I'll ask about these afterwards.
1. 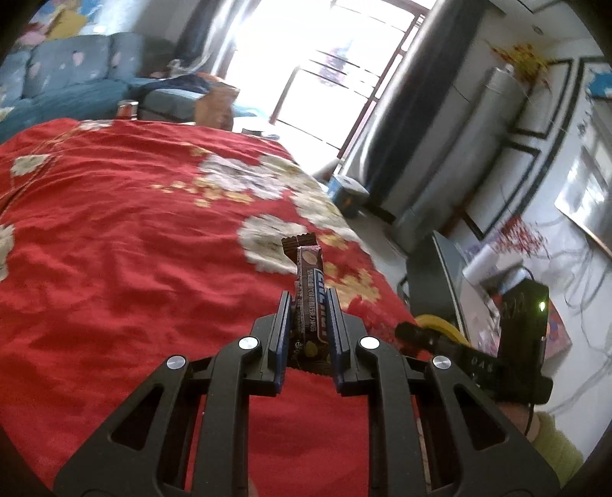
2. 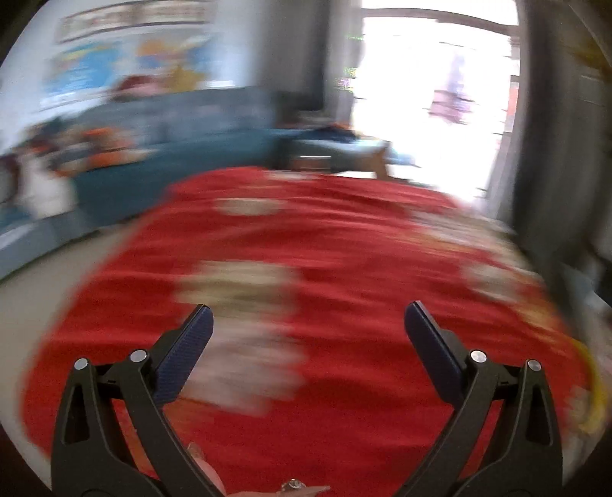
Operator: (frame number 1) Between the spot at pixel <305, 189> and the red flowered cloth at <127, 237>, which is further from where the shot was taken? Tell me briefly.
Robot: The spot at pixel <305, 189>, I'd say.
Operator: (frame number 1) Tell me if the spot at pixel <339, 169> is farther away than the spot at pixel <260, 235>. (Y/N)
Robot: Y
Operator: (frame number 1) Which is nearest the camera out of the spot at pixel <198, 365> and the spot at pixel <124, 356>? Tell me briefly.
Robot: Pretty sure it's the spot at pixel <198, 365>.
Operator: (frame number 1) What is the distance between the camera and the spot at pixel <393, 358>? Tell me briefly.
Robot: Roughly 0.066 m.
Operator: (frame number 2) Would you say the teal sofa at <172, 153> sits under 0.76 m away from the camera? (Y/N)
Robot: N
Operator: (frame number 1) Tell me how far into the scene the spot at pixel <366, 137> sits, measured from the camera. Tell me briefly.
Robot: Around 1.776 m.
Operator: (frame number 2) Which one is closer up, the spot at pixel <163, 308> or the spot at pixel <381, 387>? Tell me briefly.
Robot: The spot at pixel <381, 387> is the nearer one.
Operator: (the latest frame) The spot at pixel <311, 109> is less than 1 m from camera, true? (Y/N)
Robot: N
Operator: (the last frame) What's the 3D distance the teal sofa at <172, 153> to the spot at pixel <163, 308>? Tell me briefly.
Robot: I get 1.521 m.
